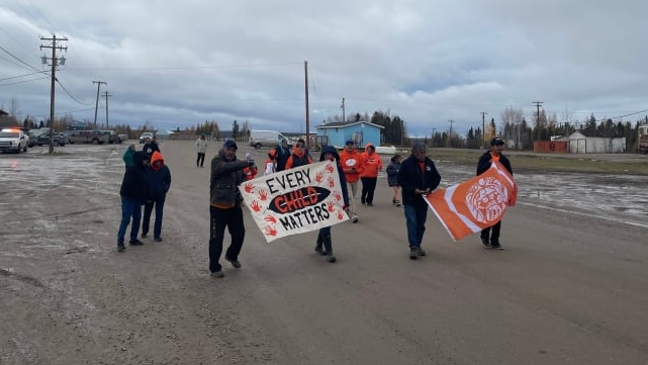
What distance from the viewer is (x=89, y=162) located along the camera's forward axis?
30.4 meters

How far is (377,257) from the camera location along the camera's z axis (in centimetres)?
759

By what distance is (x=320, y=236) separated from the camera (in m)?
7.70

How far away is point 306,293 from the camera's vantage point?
5.87m

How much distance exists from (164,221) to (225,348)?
7007mm

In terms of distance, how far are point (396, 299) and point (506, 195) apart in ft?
12.1

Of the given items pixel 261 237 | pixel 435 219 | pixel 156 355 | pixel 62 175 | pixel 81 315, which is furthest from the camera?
pixel 62 175

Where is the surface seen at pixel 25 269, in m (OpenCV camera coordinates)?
(-4.16, 1.21, 6.89)

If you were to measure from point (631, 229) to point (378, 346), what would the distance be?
856 cm

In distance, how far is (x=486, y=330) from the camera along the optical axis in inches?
184

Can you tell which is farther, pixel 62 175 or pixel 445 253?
pixel 62 175

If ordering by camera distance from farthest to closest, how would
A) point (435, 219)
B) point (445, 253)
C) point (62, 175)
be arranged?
point (62, 175)
point (435, 219)
point (445, 253)

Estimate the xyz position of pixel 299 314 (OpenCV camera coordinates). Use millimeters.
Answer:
(-254, 1394, 5165)

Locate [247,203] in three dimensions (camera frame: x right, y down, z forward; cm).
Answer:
(-109, 30, 692)

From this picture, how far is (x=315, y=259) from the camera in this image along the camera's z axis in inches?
296

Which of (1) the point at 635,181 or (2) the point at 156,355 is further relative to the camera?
(1) the point at 635,181

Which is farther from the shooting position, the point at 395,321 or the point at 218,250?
the point at 218,250

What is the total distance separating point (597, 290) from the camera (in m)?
5.84

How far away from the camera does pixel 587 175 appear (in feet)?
89.6

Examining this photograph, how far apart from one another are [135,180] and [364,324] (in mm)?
5119

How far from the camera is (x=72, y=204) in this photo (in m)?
13.2

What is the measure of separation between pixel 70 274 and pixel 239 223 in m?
2.34

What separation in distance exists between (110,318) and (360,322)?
2.57 m
